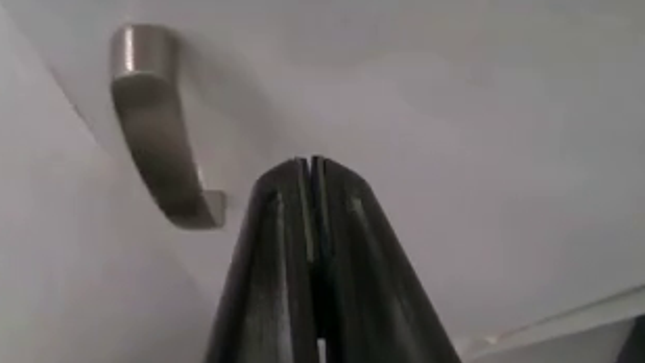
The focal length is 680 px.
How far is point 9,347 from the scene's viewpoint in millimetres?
929

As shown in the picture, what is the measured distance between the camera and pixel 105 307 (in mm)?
944

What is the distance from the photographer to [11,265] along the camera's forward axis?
3.147 feet

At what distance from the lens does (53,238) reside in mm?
968

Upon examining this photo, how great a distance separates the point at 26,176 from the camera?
99.1 cm

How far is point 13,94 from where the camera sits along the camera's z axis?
101.1cm

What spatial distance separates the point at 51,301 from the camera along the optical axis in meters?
0.946

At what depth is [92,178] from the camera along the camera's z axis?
3.246 ft

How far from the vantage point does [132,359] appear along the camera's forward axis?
925 mm
